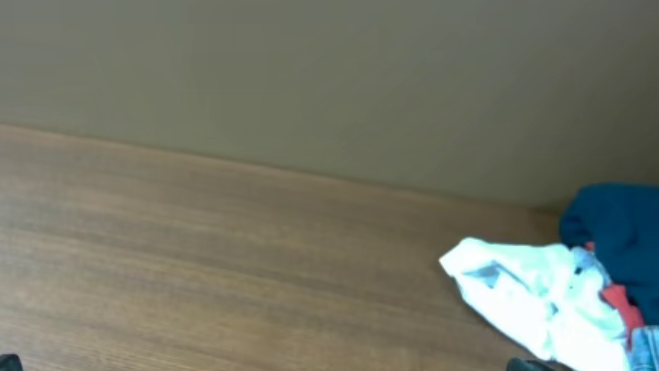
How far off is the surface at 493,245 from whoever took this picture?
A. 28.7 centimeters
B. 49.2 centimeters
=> B. 49.2 centimeters
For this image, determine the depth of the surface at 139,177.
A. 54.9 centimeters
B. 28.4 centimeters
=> A. 54.9 centimeters
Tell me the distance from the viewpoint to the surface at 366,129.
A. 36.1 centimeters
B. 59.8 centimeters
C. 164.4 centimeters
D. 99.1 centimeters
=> B. 59.8 centimeters
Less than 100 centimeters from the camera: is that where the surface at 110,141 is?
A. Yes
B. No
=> A. Yes
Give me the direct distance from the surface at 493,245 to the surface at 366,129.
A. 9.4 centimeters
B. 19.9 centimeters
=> B. 19.9 centimeters
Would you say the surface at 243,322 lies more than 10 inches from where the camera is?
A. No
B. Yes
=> B. Yes
